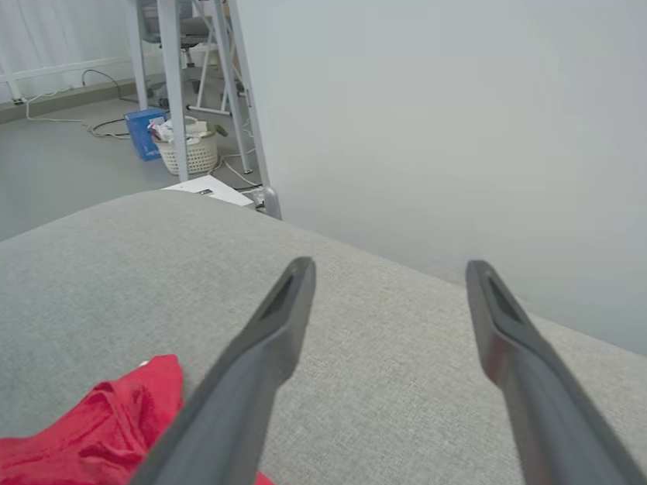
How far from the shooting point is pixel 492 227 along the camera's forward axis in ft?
1.76

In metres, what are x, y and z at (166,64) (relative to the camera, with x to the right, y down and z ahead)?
(-0.466, -0.534, 1.193)

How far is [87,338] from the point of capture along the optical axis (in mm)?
365

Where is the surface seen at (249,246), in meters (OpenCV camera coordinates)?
(-0.089, 0.005, 0.479)

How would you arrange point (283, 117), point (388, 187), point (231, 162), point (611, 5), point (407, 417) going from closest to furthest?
point (407, 417)
point (611, 5)
point (388, 187)
point (283, 117)
point (231, 162)

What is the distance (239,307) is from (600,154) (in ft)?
1.40

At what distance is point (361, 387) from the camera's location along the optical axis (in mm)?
290

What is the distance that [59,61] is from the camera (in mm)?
2638

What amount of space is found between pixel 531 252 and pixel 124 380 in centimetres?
49.2

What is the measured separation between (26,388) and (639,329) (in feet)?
2.15

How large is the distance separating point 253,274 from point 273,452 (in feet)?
0.66

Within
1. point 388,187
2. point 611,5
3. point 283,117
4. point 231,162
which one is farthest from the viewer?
point 231,162

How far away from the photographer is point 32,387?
1.076 ft

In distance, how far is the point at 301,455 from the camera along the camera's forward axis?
0.25m

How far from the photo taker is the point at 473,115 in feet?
1.58

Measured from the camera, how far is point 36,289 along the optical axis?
17.37 inches

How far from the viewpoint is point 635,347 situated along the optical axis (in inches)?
17.84

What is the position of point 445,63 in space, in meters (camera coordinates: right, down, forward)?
(0.159, -0.236, 0.478)

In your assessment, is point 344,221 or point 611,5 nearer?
point 611,5

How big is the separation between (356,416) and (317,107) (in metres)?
0.55

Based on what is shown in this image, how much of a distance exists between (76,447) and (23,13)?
3099mm

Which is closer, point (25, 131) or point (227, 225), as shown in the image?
point (227, 225)
